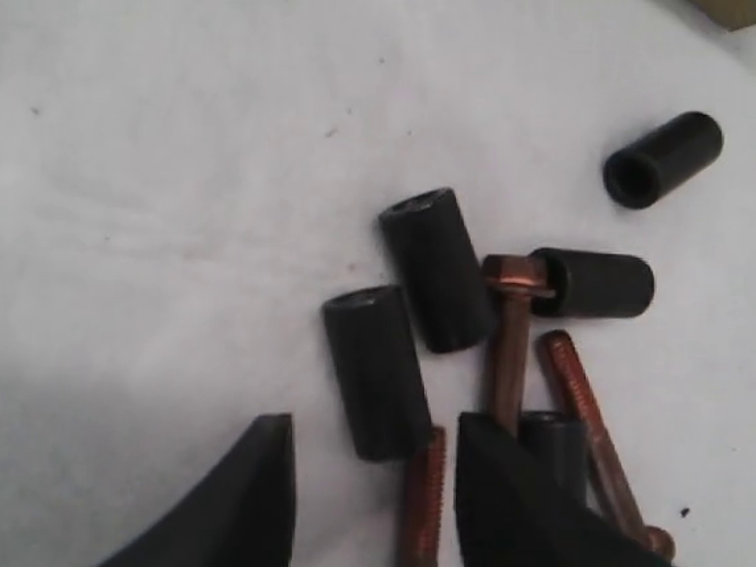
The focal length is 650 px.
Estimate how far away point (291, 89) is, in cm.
13.9
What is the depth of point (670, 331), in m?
0.205
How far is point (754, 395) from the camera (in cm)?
22.9
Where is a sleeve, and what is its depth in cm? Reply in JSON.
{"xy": [376, 370], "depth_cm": 13.2}
